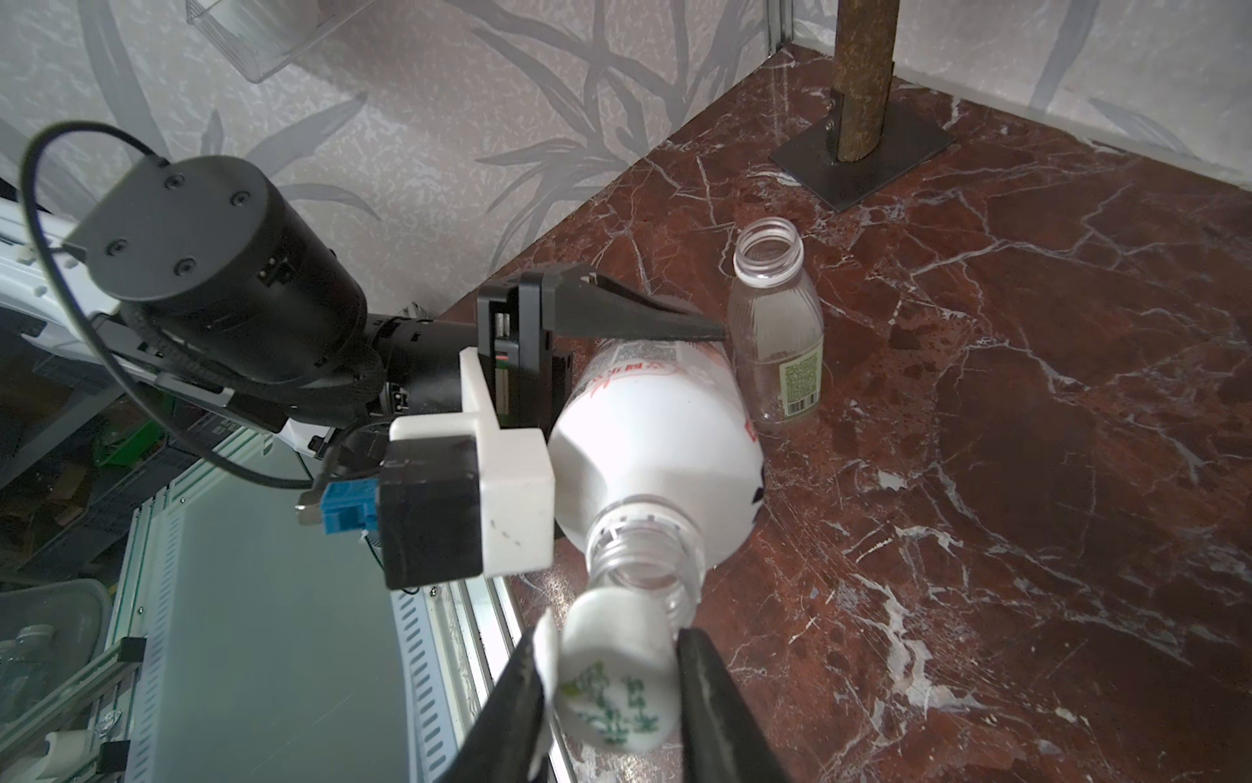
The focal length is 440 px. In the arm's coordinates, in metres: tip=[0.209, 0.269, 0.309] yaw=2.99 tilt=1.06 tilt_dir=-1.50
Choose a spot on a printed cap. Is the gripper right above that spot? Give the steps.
Printed cap: pixel (610, 651)
Spot straight below the gripper: (614, 645)
Gap right in the picture ≈ 0.003 m
Gap up in the picture ≈ -0.003 m
Picture right, in the arm's axes = (cos(yaw), sin(yaw)) = (cos(2.99), sin(2.99)) = (-0.989, 0.151)
Picture up, in the arm's axes = (-sin(yaw), cos(yaw)) = (-0.151, -0.989)
Move = gap right × picture right + gap up × picture up = 0.003 × (-0.989, 0.151) + (-0.003) × (-0.151, -0.989) = (-0.003, 0.003) m
Target = tip + move = (0.209, 0.269) + (-0.003, 0.003) = (0.206, 0.272) m
Distance to move = √((-0.003)² + 0.003²) = 0.004 m
Lined up (within 0.02 m)? 0.004 < 0.02, so yes
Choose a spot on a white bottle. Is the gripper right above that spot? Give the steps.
White bottle: pixel (657, 441)
Spot straight below the gripper: (614, 645)
Gap right in the picture ≈ 0.007 m
Gap up in the picture ≈ 0.051 m
Picture right, in the arm's axes = (cos(yaw), sin(yaw)) = (cos(2.99), sin(2.99)) = (-0.989, 0.151)
Picture up, in the arm's axes = (-sin(yaw), cos(yaw)) = (-0.151, -0.989)
Move = gap right × picture right + gap up × picture up = 0.007 × (-0.989, 0.151) + 0.051 × (-0.151, -0.989) = (-0.015, -0.049) m
Target = tip + move = (0.209, 0.269) + (-0.015, -0.049) = (0.194, 0.220) m
Distance to move = √((-0.015)² + (-0.049)²) = 0.051 m
Lined up (within 0.02 m)? 0.051 ≥ 0.02, so no
